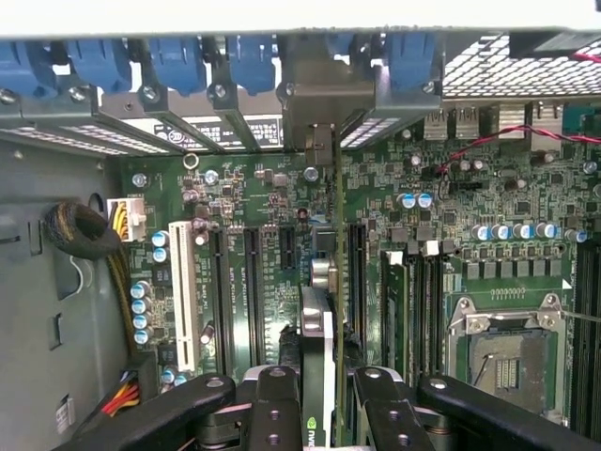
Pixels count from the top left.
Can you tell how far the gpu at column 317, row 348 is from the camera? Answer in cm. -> 13.3 cm
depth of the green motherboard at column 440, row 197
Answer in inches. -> 8.7 in
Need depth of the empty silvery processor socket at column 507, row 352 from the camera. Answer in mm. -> 231 mm
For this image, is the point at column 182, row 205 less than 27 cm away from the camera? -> yes
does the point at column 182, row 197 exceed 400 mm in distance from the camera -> no
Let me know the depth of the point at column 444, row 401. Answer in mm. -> 92 mm
